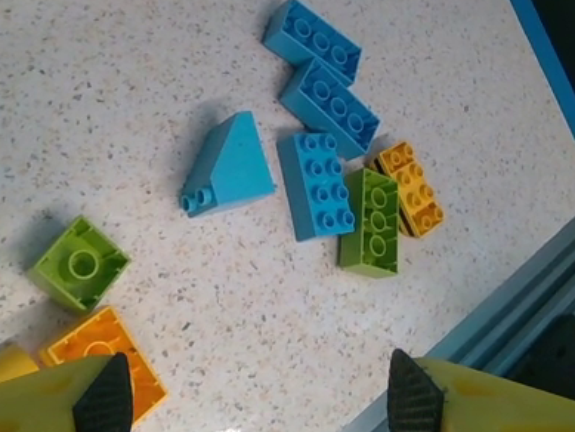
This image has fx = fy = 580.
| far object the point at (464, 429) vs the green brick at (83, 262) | The green brick at (83, 262). |
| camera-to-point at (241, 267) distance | 0.326 meters. |
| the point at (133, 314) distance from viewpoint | 0.282 meters. |
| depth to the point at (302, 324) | 0.342 meters. |
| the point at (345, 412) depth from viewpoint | 0.347 meters. |
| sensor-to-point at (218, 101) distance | 0.341 meters. |
